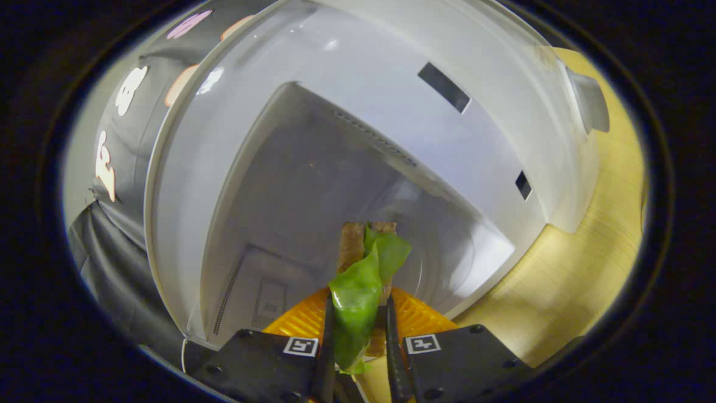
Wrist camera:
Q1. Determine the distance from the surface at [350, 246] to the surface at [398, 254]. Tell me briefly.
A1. distance from the surface at [350, 246] to the surface at [398, 254] is roughly 3.3 cm

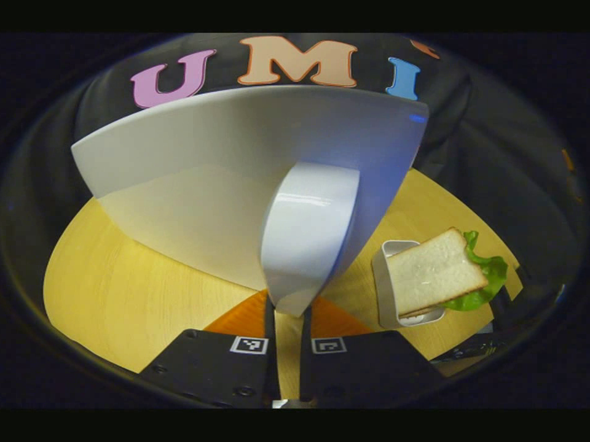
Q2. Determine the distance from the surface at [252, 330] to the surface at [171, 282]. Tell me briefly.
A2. distance from the surface at [252, 330] to the surface at [171, 282] is roughly 20.5 cm

